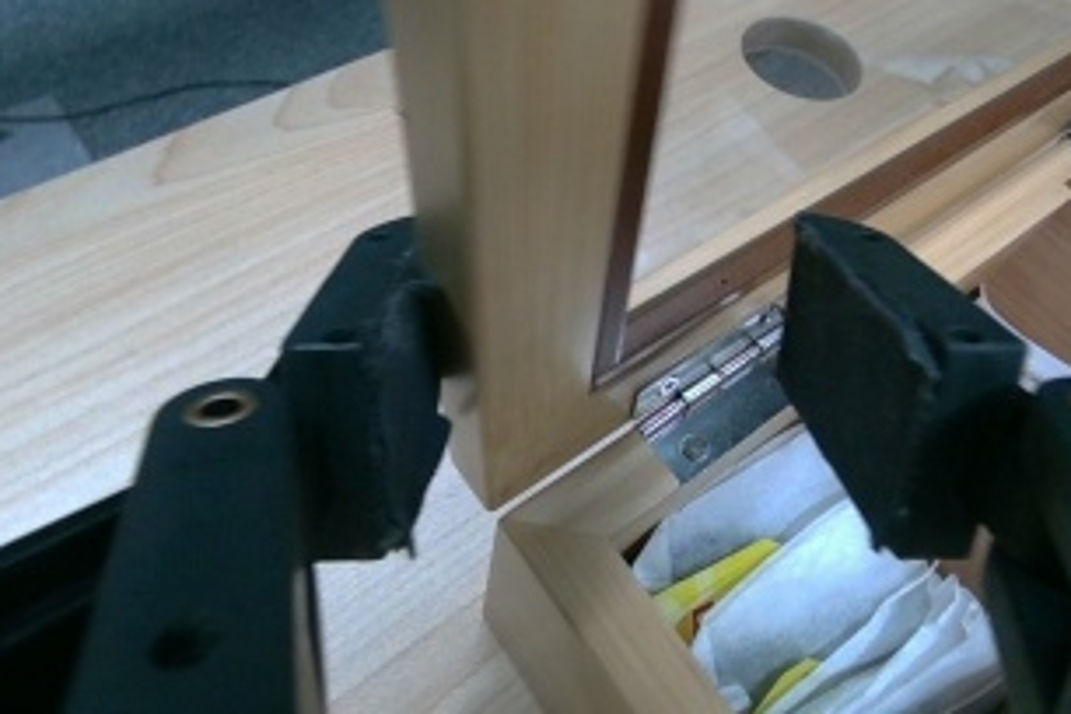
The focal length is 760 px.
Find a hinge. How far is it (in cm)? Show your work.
Pixel: (715, 397)
Edge pixels: (698, 352), (754, 428)
Size in pixels = sqrt((754 - 698)**2 + (428 - 352)**2) = 94 px
True size ~ 1.6 cm
Depth = focal length * true size / size in pixels = 760 * 1.6 / 94 = 12.9 cm
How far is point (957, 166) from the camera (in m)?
0.156
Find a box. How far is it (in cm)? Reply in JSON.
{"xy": [932, 22], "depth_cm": 33.0}
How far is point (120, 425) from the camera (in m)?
0.190
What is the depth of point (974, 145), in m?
0.158
